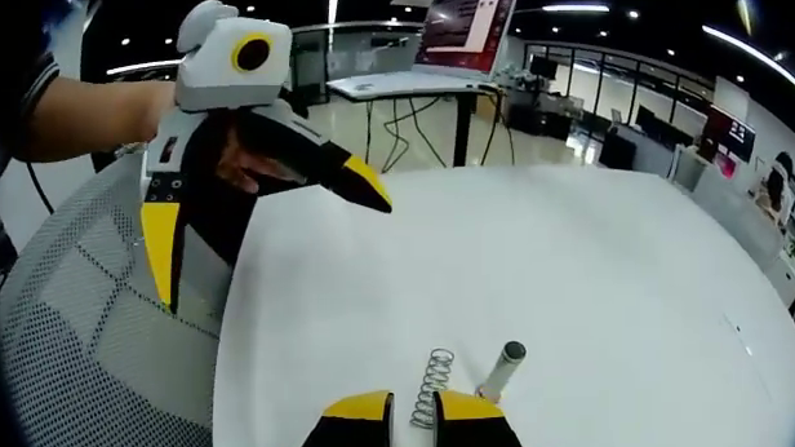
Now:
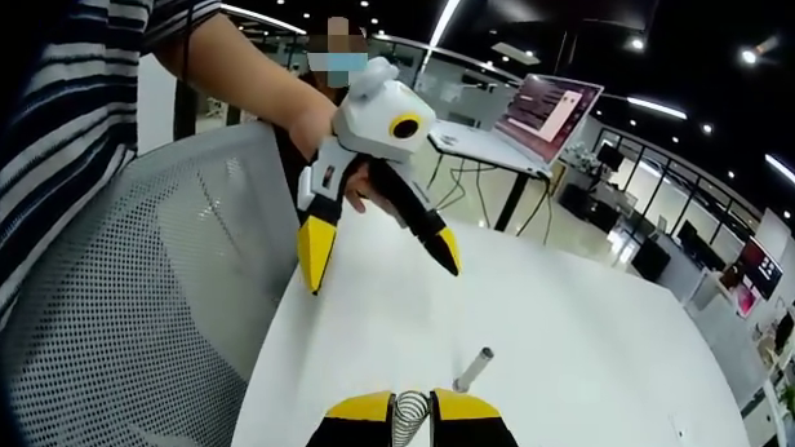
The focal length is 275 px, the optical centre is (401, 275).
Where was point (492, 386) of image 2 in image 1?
[528, 374]
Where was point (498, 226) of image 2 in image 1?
[457, 163]
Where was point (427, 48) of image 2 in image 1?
[328, 27]
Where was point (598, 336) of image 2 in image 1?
[619, 249]
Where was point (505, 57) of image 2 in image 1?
[407, 8]
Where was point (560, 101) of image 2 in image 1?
[477, 8]
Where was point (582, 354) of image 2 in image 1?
[614, 278]
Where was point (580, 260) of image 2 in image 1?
[559, 170]
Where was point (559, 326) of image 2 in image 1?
[574, 253]
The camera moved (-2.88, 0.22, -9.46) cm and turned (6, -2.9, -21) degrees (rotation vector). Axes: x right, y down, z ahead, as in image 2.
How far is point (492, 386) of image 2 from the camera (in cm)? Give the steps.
Same point in image 1: (528, 374)
Lens distortion: too large to triangulate
Depth ≈ 24.9 cm
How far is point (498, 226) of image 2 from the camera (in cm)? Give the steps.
Same point in image 1: (457, 163)
Lens distortion: too large to triangulate
Depth ≈ 81.9 cm
